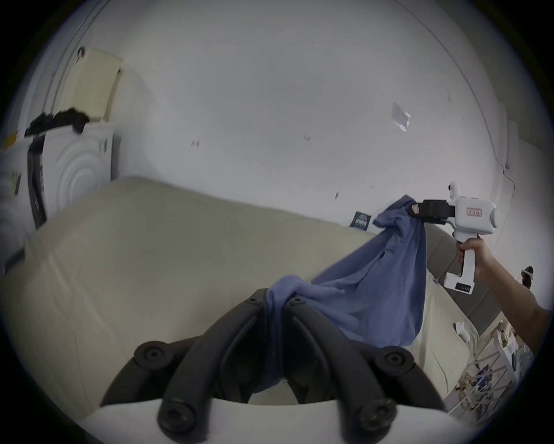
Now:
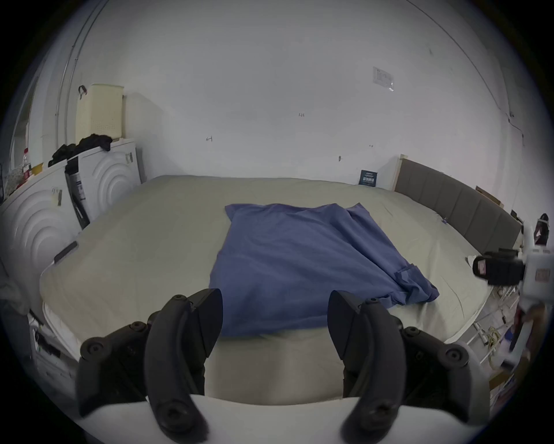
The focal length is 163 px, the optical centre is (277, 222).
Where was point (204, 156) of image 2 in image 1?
[185, 163]
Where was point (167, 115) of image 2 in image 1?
[156, 105]
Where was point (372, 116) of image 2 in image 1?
[380, 156]
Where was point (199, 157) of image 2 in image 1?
[179, 163]
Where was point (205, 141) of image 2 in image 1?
[191, 146]
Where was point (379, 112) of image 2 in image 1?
[388, 153]
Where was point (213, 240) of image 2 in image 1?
[171, 310]
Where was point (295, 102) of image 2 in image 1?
[303, 123]
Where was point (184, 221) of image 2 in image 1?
[137, 262]
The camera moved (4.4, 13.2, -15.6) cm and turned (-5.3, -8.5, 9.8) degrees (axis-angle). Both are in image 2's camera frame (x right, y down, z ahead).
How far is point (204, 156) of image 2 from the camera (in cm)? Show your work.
In image 1: (185, 163)
Lens distortion: too large to triangulate
Estimated depth ≈ 107.3 cm
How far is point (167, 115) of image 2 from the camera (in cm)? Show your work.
In image 1: (156, 105)
Lens distortion: too large to triangulate
Estimated depth ≈ 87.0 cm
